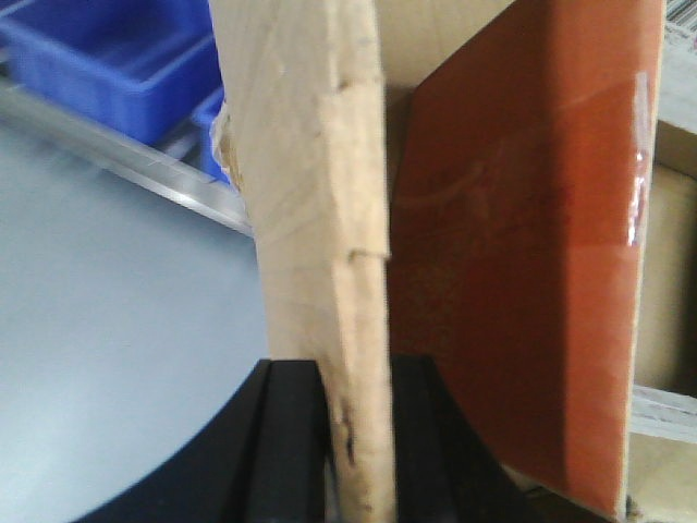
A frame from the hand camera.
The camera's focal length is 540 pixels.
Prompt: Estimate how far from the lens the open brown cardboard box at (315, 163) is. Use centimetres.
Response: 8.9 centimetres

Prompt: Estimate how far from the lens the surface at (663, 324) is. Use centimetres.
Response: 30.1 centimetres

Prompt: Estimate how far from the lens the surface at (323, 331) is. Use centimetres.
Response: 9.4 centimetres

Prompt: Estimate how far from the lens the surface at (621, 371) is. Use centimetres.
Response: 12.3 centimetres

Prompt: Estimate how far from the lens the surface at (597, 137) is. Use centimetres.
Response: 13.3 centimetres

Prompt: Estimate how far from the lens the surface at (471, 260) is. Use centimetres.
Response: 19.2 centimetres

